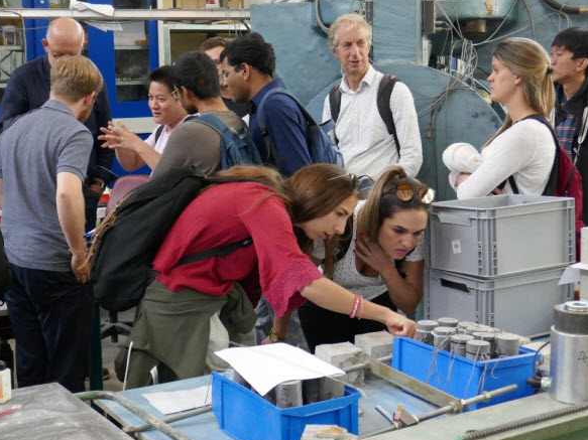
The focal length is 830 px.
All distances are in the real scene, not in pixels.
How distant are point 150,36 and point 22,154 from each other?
3.94 metres

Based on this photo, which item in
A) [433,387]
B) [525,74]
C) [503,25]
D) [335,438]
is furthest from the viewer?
[503,25]

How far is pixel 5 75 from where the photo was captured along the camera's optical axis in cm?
612

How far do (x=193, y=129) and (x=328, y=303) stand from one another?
99 cm

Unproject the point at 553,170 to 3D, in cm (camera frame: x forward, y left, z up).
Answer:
(264, -81, 16)

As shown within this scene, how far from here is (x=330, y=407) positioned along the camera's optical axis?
1.56 metres

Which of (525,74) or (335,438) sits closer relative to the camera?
(335,438)

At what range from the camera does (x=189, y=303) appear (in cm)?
220

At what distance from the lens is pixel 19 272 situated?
293cm

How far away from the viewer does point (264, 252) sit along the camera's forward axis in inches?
82.0

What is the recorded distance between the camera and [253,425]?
1.60 metres

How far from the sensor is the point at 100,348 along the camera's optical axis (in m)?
3.61

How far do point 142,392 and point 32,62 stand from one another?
7.37 ft

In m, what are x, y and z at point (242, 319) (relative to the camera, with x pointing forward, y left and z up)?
(2.33, 0.14, -0.28)

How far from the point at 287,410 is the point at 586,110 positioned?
2444mm

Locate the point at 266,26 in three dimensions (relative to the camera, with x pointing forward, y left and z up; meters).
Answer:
(4.72, 0.15, 1.10)

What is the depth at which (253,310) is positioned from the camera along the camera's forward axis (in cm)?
236

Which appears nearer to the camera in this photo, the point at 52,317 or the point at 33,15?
the point at 52,317

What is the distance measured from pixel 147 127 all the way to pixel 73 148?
395 centimetres

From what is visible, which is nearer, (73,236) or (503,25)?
(73,236)

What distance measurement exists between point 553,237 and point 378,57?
7.15ft

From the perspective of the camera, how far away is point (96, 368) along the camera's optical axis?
3.60 meters

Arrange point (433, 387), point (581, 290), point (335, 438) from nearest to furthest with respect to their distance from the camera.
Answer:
1. point (335, 438)
2. point (433, 387)
3. point (581, 290)
